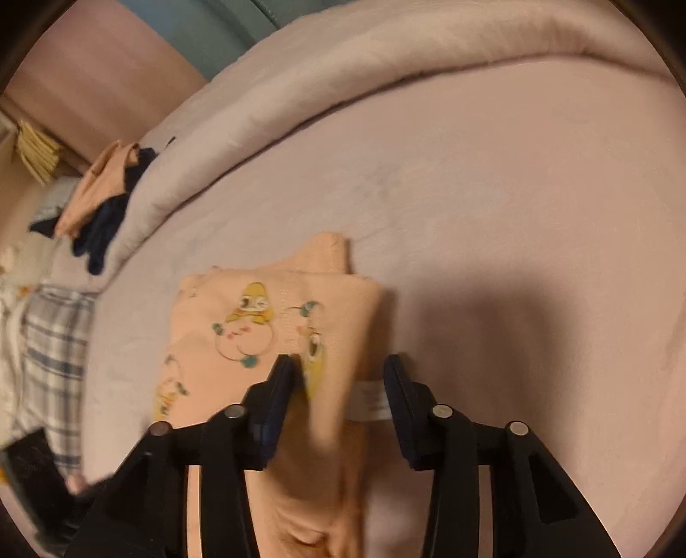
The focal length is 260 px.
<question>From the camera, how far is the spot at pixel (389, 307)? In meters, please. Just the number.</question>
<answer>0.136</answer>
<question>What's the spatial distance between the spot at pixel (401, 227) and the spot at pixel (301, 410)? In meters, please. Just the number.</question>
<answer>0.115</answer>
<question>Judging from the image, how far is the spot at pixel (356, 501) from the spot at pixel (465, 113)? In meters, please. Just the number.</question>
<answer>0.288</answer>
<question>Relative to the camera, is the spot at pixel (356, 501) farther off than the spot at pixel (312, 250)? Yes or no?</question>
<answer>no</answer>
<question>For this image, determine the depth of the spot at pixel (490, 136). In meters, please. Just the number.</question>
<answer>0.153</answer>
